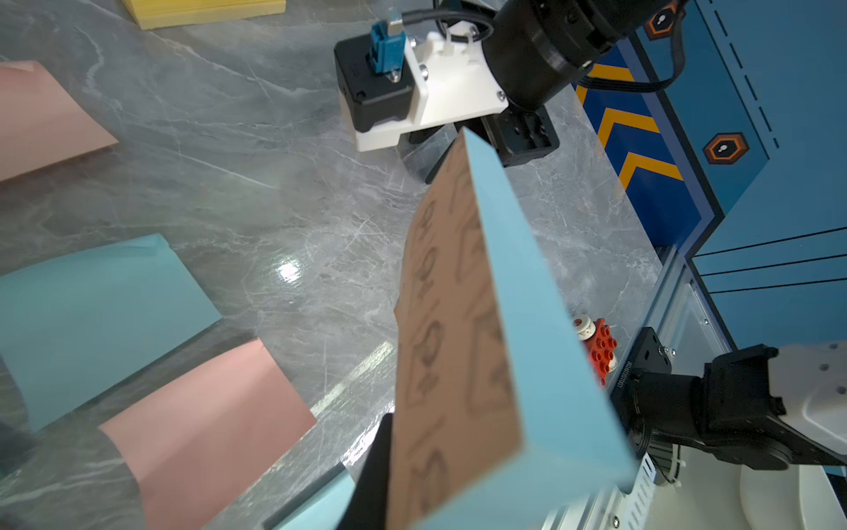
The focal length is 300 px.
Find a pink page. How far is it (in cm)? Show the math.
Pixel: (204, 435)
Opposite edges: (173, 381), (243, 491)
Span in pixels = √((243 − 173)² + (491 − 381)²) = 130 px
Real span ≈ 6.8 cm
Distance = focal length × real span ÷ span in pixels = 300 × 6.8 ÷ 130 = 15.7 cm
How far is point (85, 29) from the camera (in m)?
0.175
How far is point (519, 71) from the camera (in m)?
0.171
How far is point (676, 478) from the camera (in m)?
0.379
